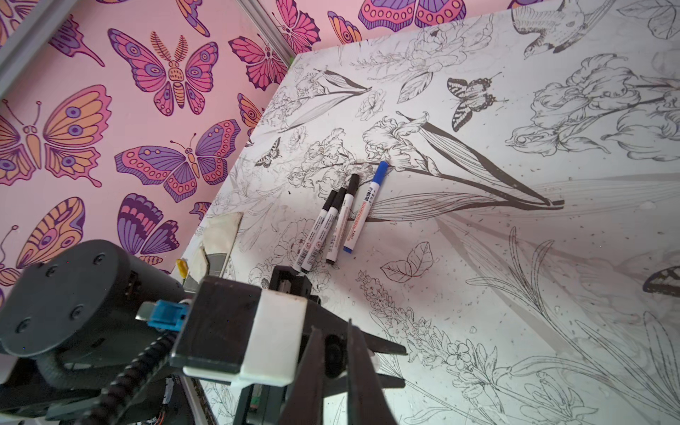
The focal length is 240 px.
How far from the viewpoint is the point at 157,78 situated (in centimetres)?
55.0

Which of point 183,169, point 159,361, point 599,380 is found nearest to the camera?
point 159,361

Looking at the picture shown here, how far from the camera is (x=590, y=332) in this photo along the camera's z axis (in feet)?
0.625

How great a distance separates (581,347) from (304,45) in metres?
0.772

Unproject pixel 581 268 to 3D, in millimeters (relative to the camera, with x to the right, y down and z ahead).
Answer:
(215, 50, 208)

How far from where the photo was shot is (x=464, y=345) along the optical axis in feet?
0.755

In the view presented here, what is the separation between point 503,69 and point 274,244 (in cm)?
42.7

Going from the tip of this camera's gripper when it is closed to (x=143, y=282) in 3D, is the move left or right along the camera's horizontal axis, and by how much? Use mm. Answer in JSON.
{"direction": "left", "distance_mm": 112}

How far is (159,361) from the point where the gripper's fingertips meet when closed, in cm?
7.5

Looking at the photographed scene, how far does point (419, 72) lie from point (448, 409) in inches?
17.00

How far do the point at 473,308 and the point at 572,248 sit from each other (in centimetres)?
10.0

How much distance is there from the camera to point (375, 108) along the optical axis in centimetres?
42.8

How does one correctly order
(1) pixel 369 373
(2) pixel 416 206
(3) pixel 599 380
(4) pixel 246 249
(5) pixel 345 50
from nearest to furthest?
1. (1) pixel 369 373
2. (3) pixel 599 380
3. (2) pixel 416 206
4. (4) pixel 246 249
5. (5) pixel 345 50

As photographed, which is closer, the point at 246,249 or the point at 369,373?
the point at 369,373

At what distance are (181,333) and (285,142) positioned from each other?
497 millimetres

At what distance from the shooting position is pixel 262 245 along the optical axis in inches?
17.72

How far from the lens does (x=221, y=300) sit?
0.316 ft

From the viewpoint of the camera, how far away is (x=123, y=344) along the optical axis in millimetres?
136

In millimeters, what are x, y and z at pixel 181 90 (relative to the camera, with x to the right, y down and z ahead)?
(-373, -267, 587)

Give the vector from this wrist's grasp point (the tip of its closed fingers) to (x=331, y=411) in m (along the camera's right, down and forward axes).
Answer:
(-0.002, 0.167, 0.177)

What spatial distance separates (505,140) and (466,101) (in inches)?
3.24

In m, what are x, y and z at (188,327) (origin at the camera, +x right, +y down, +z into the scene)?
(-0.054, 0.042, 0.089)

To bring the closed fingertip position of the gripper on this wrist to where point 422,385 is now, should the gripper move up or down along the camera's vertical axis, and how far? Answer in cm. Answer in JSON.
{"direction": "down", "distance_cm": 11.4}

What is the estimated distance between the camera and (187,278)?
0.533 meters

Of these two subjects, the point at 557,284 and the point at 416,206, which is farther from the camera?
the point at 416,206

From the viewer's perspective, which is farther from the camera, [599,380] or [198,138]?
[198,138]

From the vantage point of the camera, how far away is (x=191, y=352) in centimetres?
8.7
